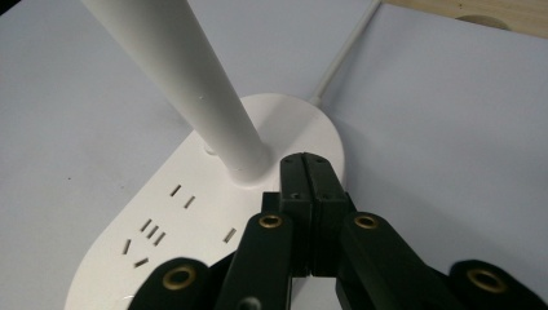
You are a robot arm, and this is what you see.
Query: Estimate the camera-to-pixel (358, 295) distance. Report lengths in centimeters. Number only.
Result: 6.4
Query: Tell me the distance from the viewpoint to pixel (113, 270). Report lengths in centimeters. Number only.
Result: 14.6
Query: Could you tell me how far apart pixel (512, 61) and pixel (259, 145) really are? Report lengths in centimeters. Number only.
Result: 17.4
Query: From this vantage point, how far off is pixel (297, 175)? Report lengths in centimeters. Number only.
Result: 8.8
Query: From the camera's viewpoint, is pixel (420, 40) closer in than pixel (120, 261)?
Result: no
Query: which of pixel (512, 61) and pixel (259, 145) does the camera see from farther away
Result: pixel (512, 61)
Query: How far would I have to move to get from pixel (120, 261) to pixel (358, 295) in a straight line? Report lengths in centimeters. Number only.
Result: 13.2
